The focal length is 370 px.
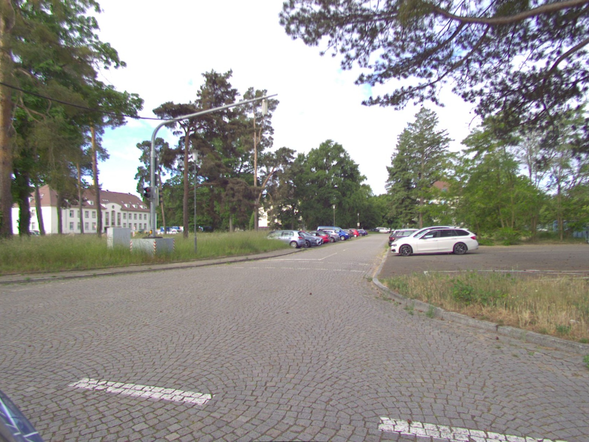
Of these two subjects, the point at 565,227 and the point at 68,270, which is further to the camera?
the point at 565,227

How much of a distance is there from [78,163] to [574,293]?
1731 cm

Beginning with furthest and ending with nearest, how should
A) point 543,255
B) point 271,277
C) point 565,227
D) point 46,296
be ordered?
point 565,227, point 543,255, point 271,277, point 46,296

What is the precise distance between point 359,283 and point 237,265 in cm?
772

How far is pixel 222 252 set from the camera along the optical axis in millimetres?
20152

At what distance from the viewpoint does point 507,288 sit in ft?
22.2

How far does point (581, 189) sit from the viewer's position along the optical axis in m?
24.0

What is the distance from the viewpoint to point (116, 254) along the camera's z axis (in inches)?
627

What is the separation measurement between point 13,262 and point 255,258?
10651 mm

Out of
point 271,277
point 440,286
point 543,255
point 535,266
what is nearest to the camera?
point 440,286

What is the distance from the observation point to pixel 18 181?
22608 mm

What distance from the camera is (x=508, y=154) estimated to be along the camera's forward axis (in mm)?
26472

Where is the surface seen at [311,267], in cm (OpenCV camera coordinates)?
(70, 187, 1501)

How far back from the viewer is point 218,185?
31629 millimetres

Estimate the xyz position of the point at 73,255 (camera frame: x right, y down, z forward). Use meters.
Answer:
(-8.95, 1.37, 14.79)

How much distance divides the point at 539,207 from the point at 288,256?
17.5 meters

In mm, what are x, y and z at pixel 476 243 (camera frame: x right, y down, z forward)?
(9641, 1153, 19551)

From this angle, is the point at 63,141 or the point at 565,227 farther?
the point at 565,227

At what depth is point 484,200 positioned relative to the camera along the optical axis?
25.7 m

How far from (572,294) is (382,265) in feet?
31.7

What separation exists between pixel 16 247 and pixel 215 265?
766cm

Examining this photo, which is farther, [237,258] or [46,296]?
[237,258]

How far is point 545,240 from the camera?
1146 inches
